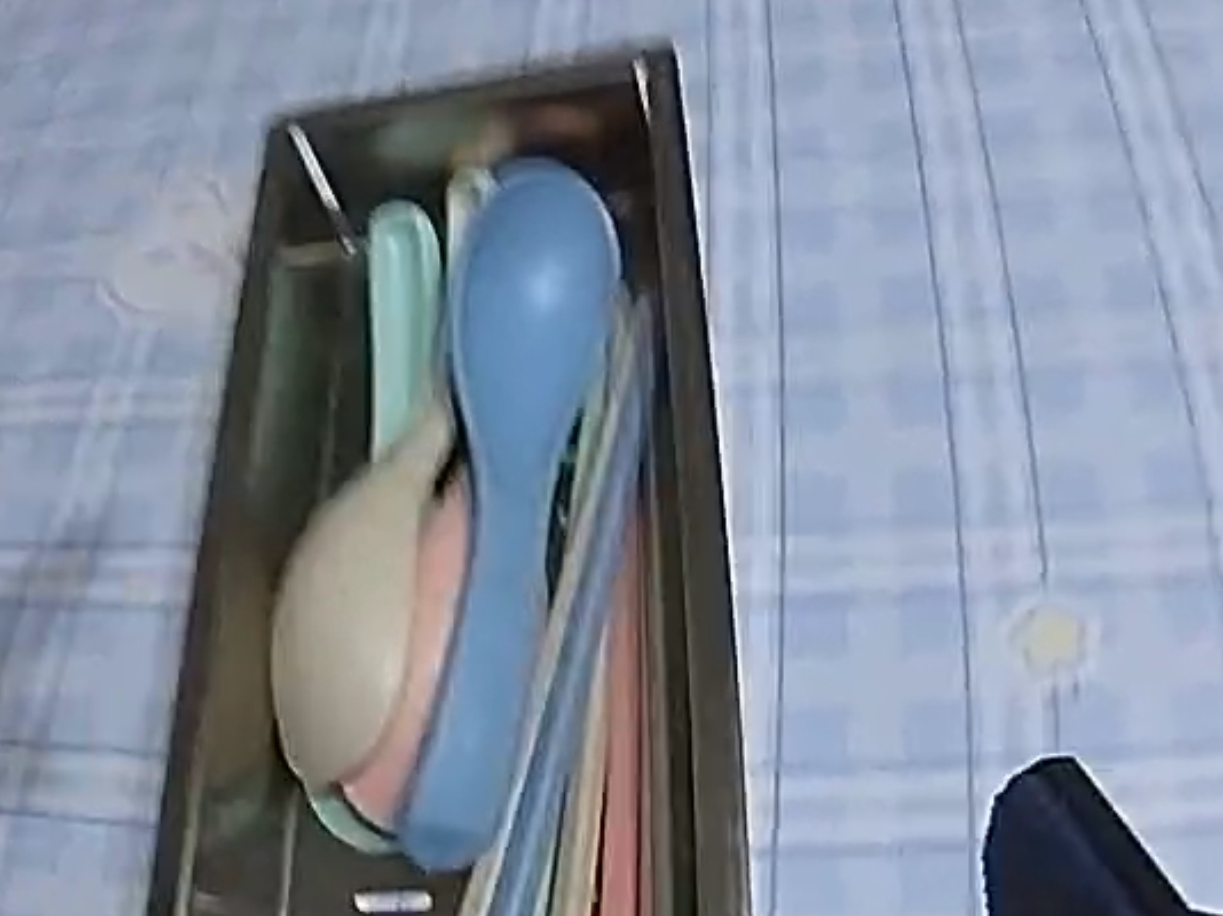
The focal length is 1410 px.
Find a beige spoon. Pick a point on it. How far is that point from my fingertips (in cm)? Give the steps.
Where the fingertips would meet: at (418, 762), depth ~ 12.9 cm
Beige spoon: at (344, 617), depth ~ 25.2 cm
Ahead = object depth - fingertip depth = 25.2 - 12.9 = 12.3 cm
Right of the fingertips ~ -1.2 cm
Down from the fingertips ~ 0.7 cm
Distance = sqrt(ahead**2 + right**2 + down**2) = sqrt(12.3**2 + (-1.2)**2 + 0.7**2) = 12.4 cm
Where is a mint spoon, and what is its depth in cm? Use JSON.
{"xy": [408, 285], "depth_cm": 32.4}
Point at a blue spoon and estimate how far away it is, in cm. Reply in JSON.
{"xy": [511, 456], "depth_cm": 27.1}
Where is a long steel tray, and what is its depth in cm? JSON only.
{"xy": [218, 823], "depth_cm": 23.3}
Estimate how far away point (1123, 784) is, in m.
0.218
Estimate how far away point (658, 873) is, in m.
0.226
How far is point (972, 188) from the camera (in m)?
0.308
